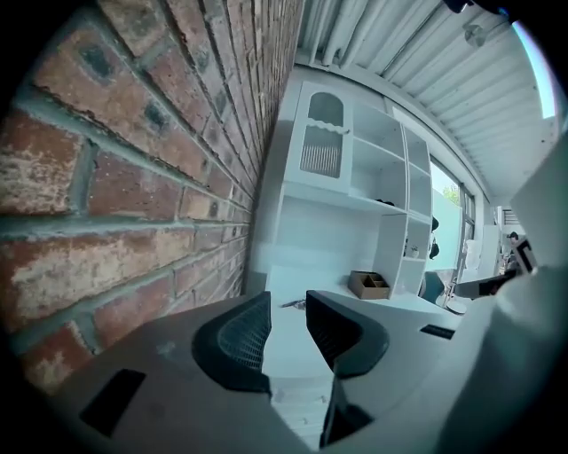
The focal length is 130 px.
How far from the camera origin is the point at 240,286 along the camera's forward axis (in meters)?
0.614

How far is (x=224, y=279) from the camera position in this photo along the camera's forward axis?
1.227 ft

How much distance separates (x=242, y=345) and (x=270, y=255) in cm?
49.2

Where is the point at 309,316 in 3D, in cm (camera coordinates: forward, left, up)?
(9.2, -1.8, -7.0)

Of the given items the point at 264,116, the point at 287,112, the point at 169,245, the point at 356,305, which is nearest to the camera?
the point at 356,305

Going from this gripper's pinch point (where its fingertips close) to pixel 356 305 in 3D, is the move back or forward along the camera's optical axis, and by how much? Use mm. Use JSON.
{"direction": "back", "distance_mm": 42}

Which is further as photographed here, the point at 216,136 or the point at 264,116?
the point at 264,116

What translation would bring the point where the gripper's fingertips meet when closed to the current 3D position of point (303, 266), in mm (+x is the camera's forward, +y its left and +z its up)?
(770, -103, -216)

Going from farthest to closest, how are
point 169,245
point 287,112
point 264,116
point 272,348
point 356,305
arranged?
1. point 287,112
2. point 264,116
3. point 272,348
4. point 169,245
5. point 356,305

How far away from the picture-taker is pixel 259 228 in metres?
0.839

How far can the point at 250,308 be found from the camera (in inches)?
2.79

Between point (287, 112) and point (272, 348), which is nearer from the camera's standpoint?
point (272, 348)

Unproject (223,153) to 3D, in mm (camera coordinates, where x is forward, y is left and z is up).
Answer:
(230, 124, 143)

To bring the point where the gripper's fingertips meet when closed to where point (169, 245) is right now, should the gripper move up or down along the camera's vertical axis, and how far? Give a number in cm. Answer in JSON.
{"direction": "up", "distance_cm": 3.0}

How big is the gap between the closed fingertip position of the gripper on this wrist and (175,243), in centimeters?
16.0

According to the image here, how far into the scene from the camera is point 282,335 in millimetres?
329

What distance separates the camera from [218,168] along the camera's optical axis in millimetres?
228

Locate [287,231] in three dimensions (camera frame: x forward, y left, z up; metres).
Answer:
(0.861, -0.003, -0.034)

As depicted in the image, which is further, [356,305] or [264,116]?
[264,116]

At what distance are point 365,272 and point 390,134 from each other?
97.0 cm

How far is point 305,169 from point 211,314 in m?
0.570

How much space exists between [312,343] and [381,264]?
0.686 meters

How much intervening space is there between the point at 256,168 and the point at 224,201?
1.066ft

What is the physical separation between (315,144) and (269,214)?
1.586 feet

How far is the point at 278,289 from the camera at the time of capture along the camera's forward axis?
0.610 meters

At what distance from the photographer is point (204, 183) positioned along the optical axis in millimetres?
193

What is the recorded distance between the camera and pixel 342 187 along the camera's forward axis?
0.541 m
